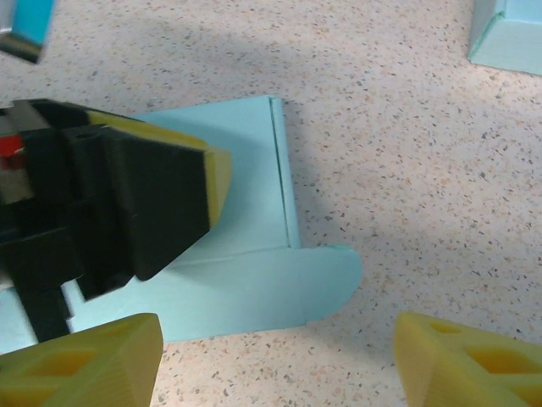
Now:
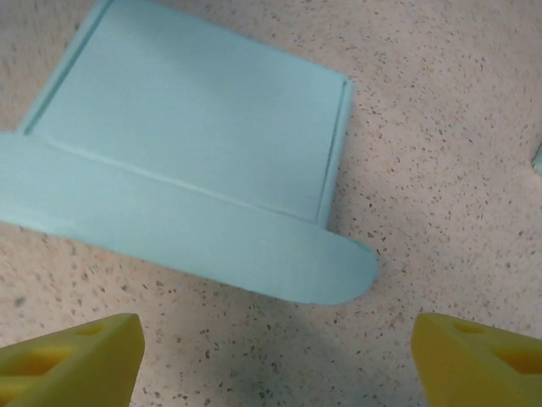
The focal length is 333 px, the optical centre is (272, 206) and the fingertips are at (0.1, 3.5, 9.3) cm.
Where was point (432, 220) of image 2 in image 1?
[384, 172]
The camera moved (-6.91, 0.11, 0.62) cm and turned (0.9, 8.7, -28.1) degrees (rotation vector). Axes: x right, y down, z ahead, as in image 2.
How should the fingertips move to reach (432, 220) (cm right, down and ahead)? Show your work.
Same point in image 1: (384, 172)
Lens distortion: small
Corrected for the turn = (384, 172) rotated by (-0.9, -8.7, 28.1) degrees = (333, 221)
Shift in x = 333 − 432 = -99 px
Pixels from centre = 333 − 272 = 61 px
Depth = (focal length × move right − pixels from centre × move ahead) ÷ shift = (333 × (-6.91) − 61 × 0.62) ÷ (-99) = (-2301.03 − 37.82) ÷ (-99) = -2338.85 ÷ (-99) = 23.6 cm
Right of the camera = (x − centre x) × depth ÷ focal length = (432 − 272) × 23.6 ÷ 333 = 11.3 cm
Down from the camera = (y − centre y) × depth ÷ focal length = (220 − 206) × 23.6 ÷ 333 = 1.0 cm
Offset = (right, down, depth) − fingertips = (11.3, 1.0, 23.6) − (0.1, 3.5, 9.3) = (11.2, -2.5, 14.3) cm
If I closed now, would that point be between the fingertips? no
